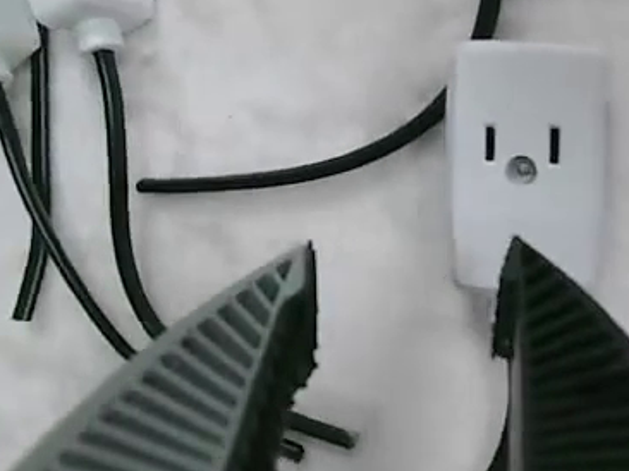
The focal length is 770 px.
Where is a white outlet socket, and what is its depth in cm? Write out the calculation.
Position in the image: (528, 102)
Opposite edges: (450, 165), (606, 168)
Size in the image = √((606 − 450)² + (168 − 165)²) = 156 px
Actual size ≈ 2.9 cm
Depth = focal length × actual size / size in the image = 770 × 2.9 / 156 = 14.3 cm
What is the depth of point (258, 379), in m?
0.097
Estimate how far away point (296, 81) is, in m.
0.188
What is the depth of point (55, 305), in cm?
21.2
